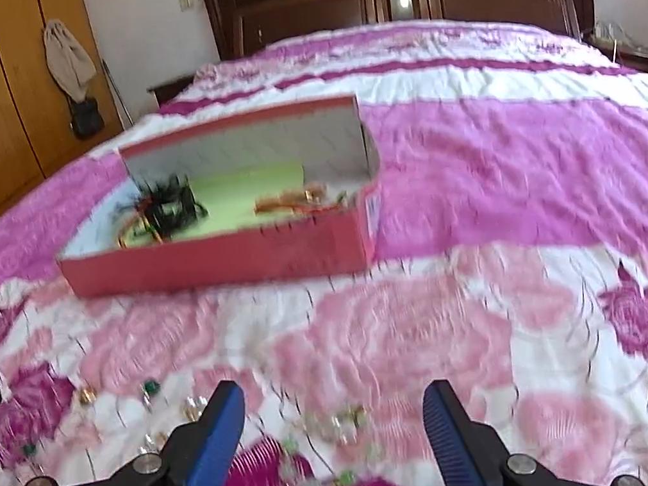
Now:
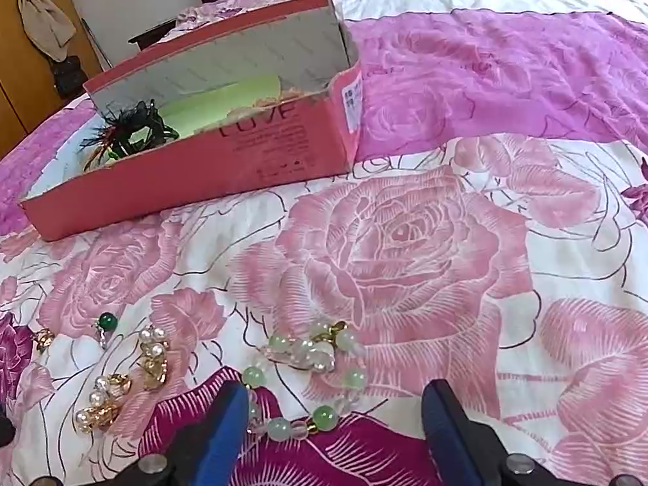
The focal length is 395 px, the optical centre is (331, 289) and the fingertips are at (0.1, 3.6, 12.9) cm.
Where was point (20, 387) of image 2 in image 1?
[61, 433]
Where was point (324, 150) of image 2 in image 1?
[348, 254]
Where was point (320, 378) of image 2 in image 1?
[344, 448]
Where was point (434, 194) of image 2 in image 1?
[439, 300]
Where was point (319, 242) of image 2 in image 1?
[343, 337]
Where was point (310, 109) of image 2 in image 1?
[339, 220]
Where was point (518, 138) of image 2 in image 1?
[512, 248]
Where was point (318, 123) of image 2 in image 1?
[346, 233]
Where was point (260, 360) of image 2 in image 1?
[295, 432]
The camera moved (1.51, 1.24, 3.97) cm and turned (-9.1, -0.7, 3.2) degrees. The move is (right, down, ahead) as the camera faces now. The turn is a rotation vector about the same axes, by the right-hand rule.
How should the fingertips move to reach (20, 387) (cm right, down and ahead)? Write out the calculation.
Match in image 1: (61, 433)
Lens distortion: too large to triangulate
Depth by eye: about 16.4 cm
Right of the camera: about -17.4 cm
Down from the camera: about 5.5 cm
From the fingertips = (right, down, depth) - fingertips = (-17.4, 5.5, 16.4) - (0.1, 3.6, 12.9) = (-17.5, 1.9, 3.5) cm
Between the fingers? no
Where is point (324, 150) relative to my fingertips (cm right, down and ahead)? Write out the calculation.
Match in image 1: (348, 254)
Lens distortion: too large to triangulate
Depth by eye: about 20.6 cm
Right of the camera: about -0.4 cm
Down from the camera: about -7.6 cm
From the fingertips = (right, down, depth) - fingertips = (-0.4, -7.6, 20.6) - (0.1, 3.6, 12.9) = (-0.5, -11.2, 7.7) cm
Between the fingers? no
